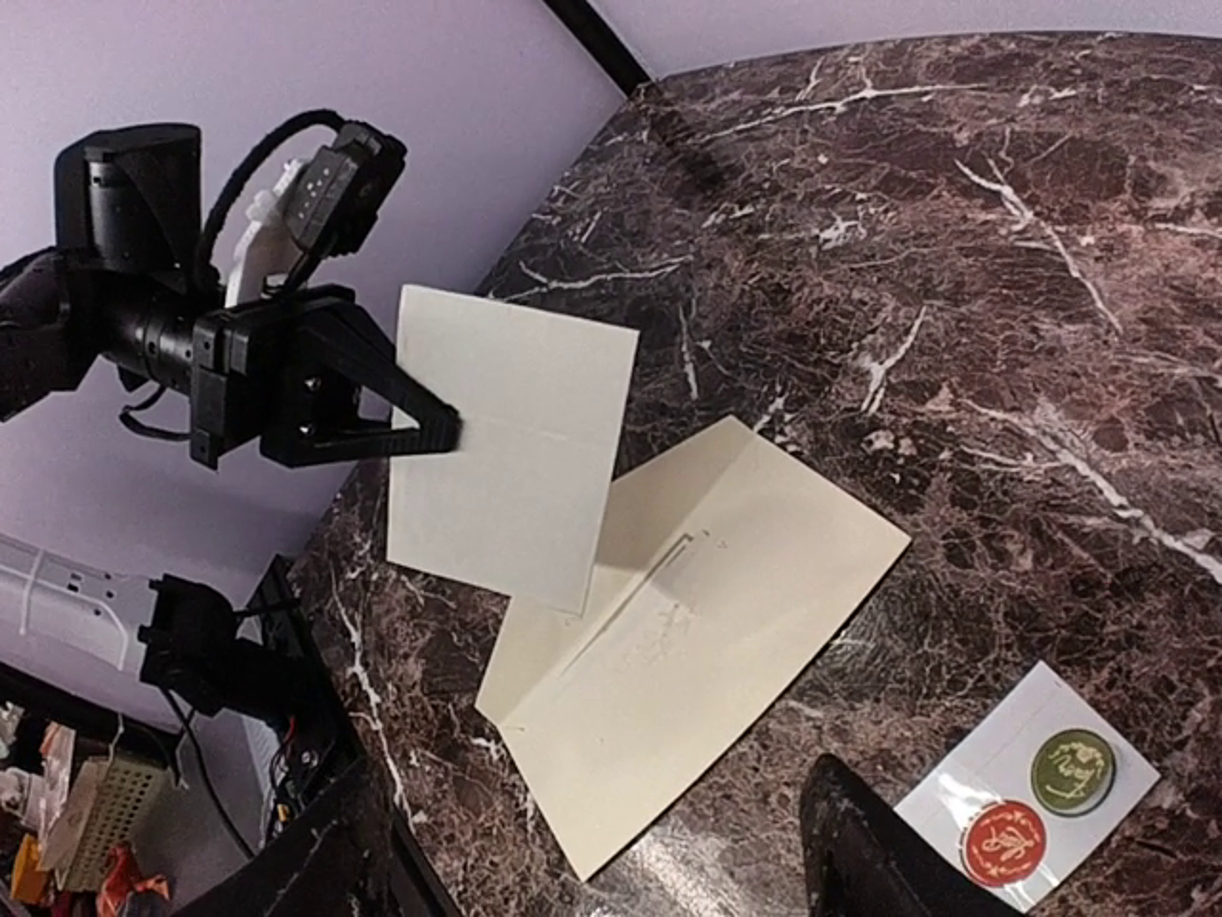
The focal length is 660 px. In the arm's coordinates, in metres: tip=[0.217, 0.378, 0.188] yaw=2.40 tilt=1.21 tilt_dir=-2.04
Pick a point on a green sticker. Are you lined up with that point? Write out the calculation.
Green sticker: at (1075, 763)
Where the gripper would land if it went straight down: (872, 830)
Offset right in the image ≈ 0.082 m
Offset up in the image ≈ 0.004 m
Image right, in the arm's axes = (cos(yaw), sin(yaw)) = (cos(2.40), sin(2.40)) = (-0.737, 0.675)
Image up, in the arm's axes = (-sin(yaw), cos(yaw)) = (-0.675, -0.737)
Move = offset right · image right + offset up · image up = 0.082 · (-0.737, 0.675) + 0.004 · (-0.675, -0.737) = (-0.063, 0.052) m
Target = tip + move = (0.217, 0.378) + (-0.063, 0.052) = (0.154, 0.430) m
Distance to move = √((-0.063)² + 0.052²) = 0.082 m
Lined up (within 0.02 m)? 0.082 ≥ 0.02, so no
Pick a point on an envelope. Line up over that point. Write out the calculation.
Envelope: at (736, 562)
Where the gripper would land if it went straight down: (872, 830)
Offset right in the image ≈ -0.043 m
Offset up in the image ≈ 0.136 m
Image right, in the arm's axes = (cos(yaw), sin(yaw)) = (cos(2.40), sin(2.40)) = (-0.737, 0.675)
Image up, in the arm's axes = (-sin(yaw), cos(yaw)) = (-0.675, -0.737)
Move = offset right · image right + offset up · image up = -0.043 · (-0.737, 0.675) + 0.136 · (-0.675, -0.737) = (-0.060, -0.129) m
Target = tip + move = (0.217, 0.378) + (-0.060, -0.129) = (0.157, 0.249) m
Distance to move = √((-0.060)² + (-0.129)²) = 0.142 m
Lined up before the move (within 0.02 m)? 0.142 ≥ 0.02, so no
